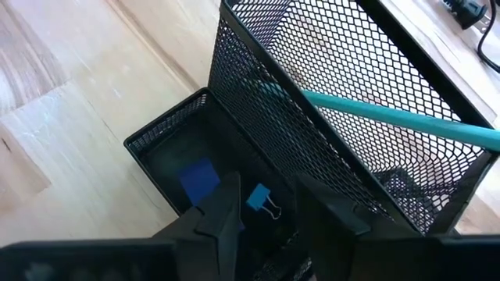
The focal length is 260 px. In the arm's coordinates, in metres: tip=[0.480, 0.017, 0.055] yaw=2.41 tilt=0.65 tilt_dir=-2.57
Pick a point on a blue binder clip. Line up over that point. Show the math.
Blue binder clip: at (262, 200)
Going straight down, the gripper lands at: (248, 191)
Error right in the picture: about 0.009 m
Error up in the picture: about -0.005 m
Picture right, in the arm's axes = (cos(yaw), sin(yaw)) = (cos(2.41), sin(2.41)) = (-0.744, 0.668)
Picture up, in the arm's axes = (-sin(yaw), cos(yaw)) = (-0.668, -0.744)
Move = error right * picture right + error up * picture up = 0.009 * (-0.744, 0.668) + (-0.005) * (-0.668, -0.744) = (-0.003, 0.010) m
New position = tip + move = (0.480, 0.017) + (-0.003, 0.010) = (0.477, 0.027) m
Distance to move = sqrt((-0.003)^2 + 0.010^2) = 0.010 m
Lined up before the move (within 0.02 m)? 0.010 < 0.02, so yes
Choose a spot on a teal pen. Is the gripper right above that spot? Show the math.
Teal pen: at (391, 117)
Going straight down, the gripper lands at: (248, 191)
Error right in the picture: about 0.047 m
Error up in the picture: about 0.026 m
Picture right, in the arm's axes = (cos(yaw), sin(yaw)) = (cos(2.41), sin(2.41)) = (-0.744, 0.668)
Picture up, in the arm's axes = (-sin(yaw), cos(yaw)) = (-0.668, -0.744)
Move = error right * picture right + error up * picture up = 0.047 * (-0.744, 0.668) + 0.026 * (-0.668, -0.744) = (-0.052, 0.012) m
New position = tip + move = (0.480, 0.017) + (-0.052, 0.012) = (0.428, 0.029) m
Distance to move = sqrt((-0.052)^2 + 0.012^2) = 0.053 m
Lined up (within 0.02 m)? 0.053 >= 0.02, so no
